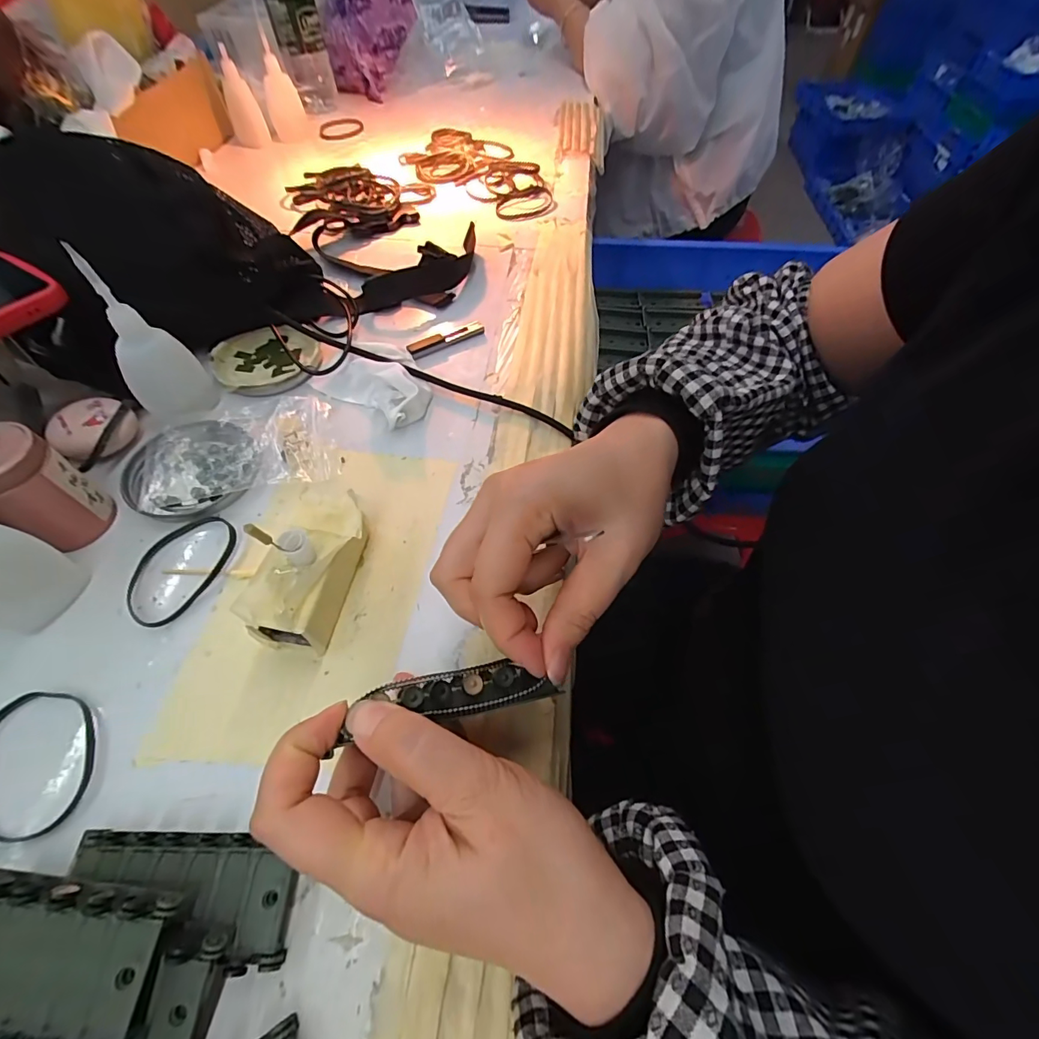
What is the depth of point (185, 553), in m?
0.269
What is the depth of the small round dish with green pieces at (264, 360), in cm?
36.9
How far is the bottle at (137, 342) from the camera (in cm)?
29.3
